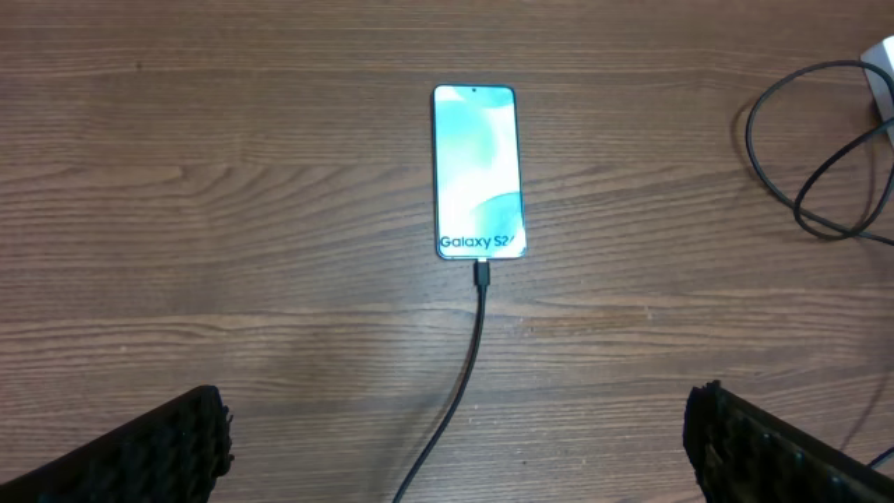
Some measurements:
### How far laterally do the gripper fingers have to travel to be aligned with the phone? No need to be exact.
1 inch to the right

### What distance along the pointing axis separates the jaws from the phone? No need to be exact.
approximately 12 inches

